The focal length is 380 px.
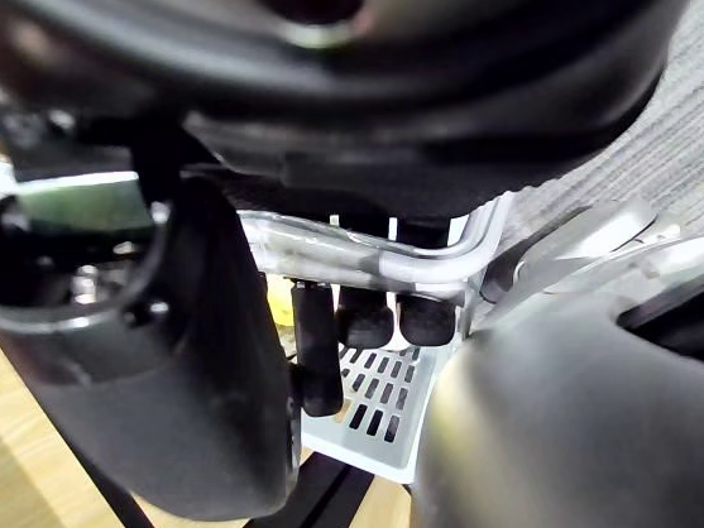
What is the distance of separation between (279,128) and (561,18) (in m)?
0.035

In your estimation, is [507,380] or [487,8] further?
[507,380]

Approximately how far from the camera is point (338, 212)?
7.5cm

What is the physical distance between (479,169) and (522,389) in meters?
0.061

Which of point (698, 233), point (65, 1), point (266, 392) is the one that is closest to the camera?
point (65, 1)

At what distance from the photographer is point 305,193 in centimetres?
6.8

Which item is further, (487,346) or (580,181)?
(580,181)

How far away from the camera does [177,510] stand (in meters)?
0.068

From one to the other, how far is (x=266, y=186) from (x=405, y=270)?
3.9cm

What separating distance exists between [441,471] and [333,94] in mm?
88

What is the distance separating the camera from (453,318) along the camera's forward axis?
10.2 centimetres

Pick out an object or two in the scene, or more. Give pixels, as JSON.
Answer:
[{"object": "white mesh", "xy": [379, 411]}]

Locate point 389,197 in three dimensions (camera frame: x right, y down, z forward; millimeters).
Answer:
(6, -11, 65)

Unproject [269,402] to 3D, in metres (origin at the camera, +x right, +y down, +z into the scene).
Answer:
(-0.014, 0.023, 0.064)

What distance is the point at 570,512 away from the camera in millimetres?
63

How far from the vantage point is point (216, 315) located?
0.162 ft

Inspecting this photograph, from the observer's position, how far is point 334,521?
35.0 centimetres

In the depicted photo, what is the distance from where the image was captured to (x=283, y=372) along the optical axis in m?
0.071
